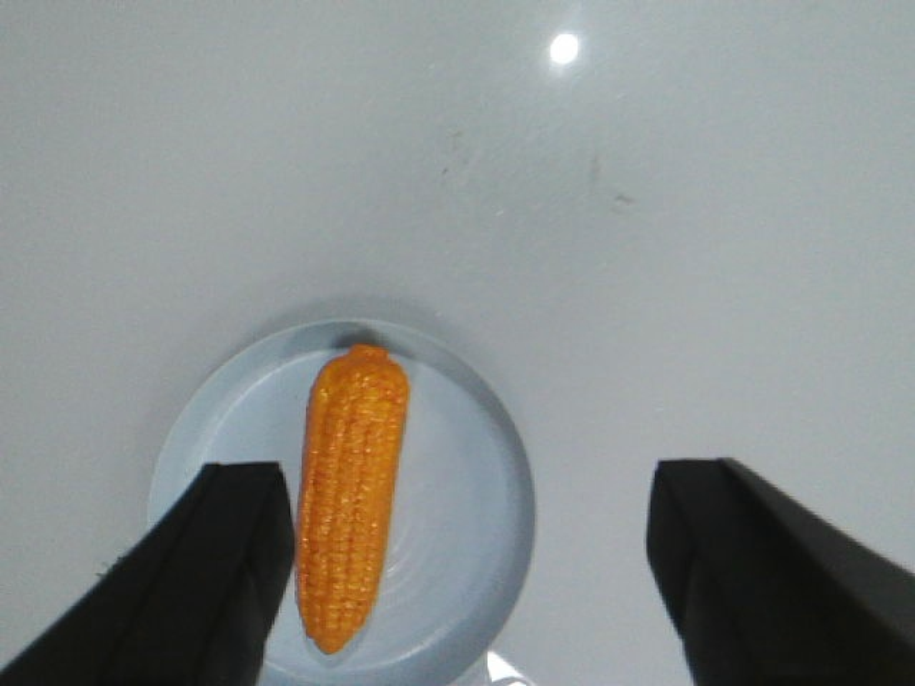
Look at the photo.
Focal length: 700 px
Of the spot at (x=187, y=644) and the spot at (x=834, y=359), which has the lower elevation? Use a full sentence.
The one that's lower is the spot at (x=834, y=359).
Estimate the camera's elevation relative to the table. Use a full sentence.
The lens's height over the table is 35.6 centimetres.
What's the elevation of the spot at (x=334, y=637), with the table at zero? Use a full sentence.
Measured up from the table, the spot at (x=334, y=637) is at 2.8 centimetres.
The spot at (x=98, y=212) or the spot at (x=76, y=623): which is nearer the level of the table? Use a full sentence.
Of the spot at (x=98, y=212) and the spot at (x=76, y=623), the spot at (x=98, y=212) is lower.
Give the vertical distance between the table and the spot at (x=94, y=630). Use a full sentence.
Measured up from the table, the spot at (x=94, y=630) is at 28.0 centimetres.
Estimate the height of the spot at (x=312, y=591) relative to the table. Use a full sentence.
Relative to the table, the height of the spot at (x=312, y=591) is 3.5 centimetres.
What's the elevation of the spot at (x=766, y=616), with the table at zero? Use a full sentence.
The spot at (x=766, y=616) is 27.4 centimetres above the table.
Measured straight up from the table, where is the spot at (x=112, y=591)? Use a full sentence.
Measured up from the table, the spot at (x=112, y=591) is at 27.5 centimetres.
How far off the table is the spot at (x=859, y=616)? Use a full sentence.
The spot at (x=859, y=616) is 28.1 centimetres above the table.
